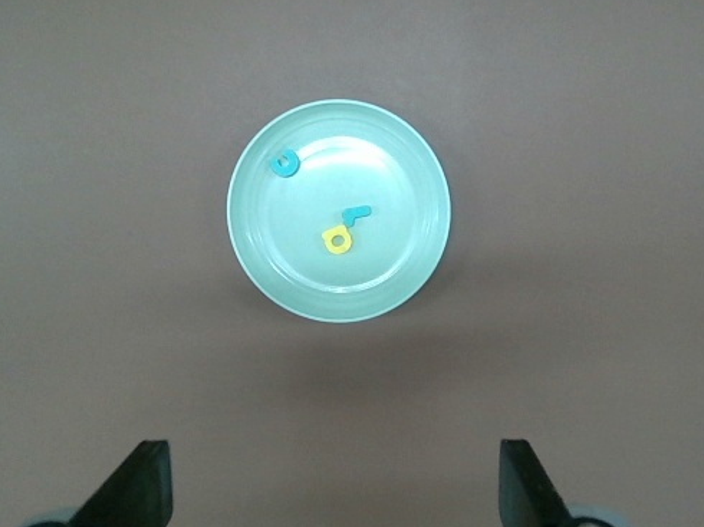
Q: The green plate at x=398, y=177 — depth?
A: 0.503 m
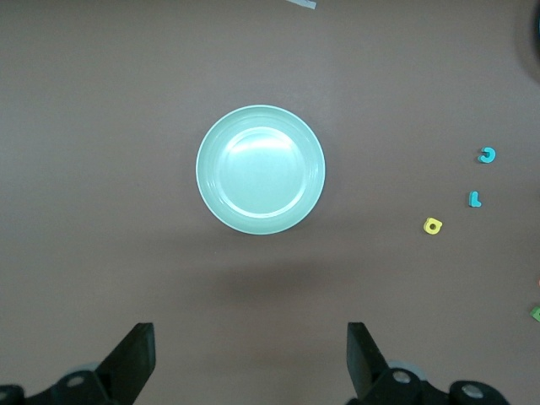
Q: The green plate at x=261, y=169 — depth?
A: 0.521 m
